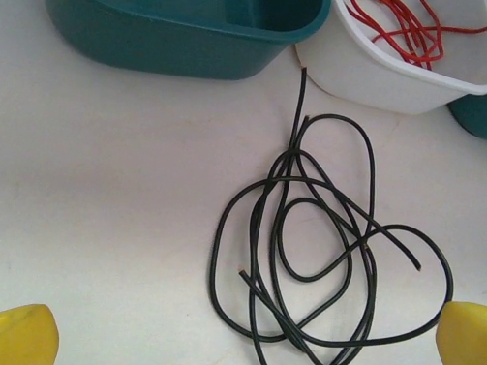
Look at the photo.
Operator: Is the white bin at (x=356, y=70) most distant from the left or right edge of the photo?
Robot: left
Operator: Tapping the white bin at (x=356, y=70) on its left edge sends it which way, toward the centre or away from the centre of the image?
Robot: away from the centre
